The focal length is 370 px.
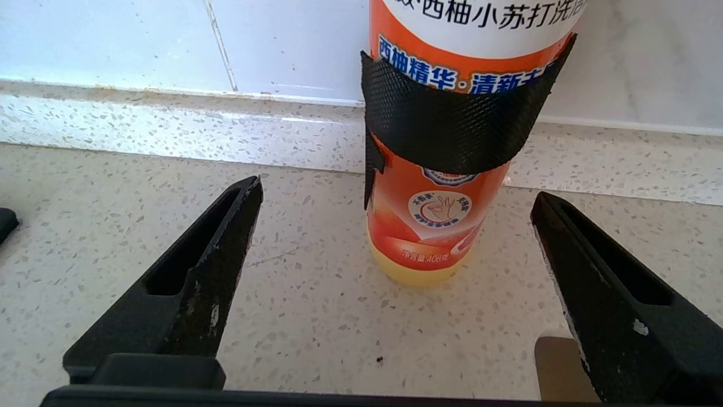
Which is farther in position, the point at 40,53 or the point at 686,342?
the point at 40,53

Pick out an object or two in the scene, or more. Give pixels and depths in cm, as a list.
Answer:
- orange detergent bottle [434,226]: 14.0 cm

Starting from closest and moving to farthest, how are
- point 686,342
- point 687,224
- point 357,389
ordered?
point 686,342 → point 357,389 → point 687,224

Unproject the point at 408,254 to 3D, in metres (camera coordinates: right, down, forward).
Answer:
(0.020, 0.020, 0.160)

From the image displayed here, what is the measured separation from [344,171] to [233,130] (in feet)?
0.239

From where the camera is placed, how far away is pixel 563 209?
104 millimetres

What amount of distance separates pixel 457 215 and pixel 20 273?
231 mm

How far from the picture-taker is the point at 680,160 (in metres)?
0.208

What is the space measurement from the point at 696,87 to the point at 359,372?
222 mm

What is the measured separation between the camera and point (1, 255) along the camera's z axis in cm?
20.4

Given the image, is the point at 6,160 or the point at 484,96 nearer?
the point at 484,96

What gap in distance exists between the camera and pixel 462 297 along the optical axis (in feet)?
0.632

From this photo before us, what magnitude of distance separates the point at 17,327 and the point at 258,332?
0.390ft

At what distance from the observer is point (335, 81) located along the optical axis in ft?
0.673

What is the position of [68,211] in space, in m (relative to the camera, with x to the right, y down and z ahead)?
(-0.181, 0.002, 0.223)

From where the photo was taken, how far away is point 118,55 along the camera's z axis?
208 mm

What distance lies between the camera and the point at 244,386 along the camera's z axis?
0.540ft

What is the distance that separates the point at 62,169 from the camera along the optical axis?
0.244 meters
